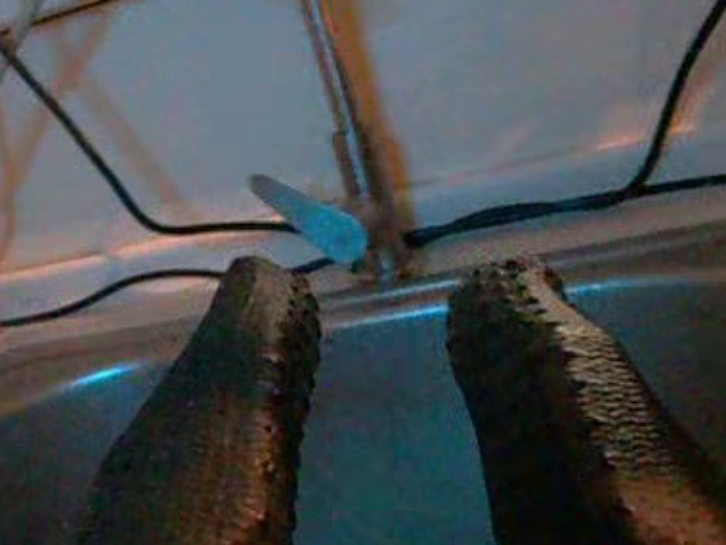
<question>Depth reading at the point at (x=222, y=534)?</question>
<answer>0.061 meters</answer>
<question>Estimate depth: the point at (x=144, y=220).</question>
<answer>0.422 meters</answer>
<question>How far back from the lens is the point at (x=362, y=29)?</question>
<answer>0.421 meters</answer>
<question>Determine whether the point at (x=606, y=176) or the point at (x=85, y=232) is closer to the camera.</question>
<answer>the point at (x=606, y=176)</answer>
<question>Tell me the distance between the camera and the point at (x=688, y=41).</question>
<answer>0.402 meters</answer>
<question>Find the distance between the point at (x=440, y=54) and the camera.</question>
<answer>0.423 meters</answer>
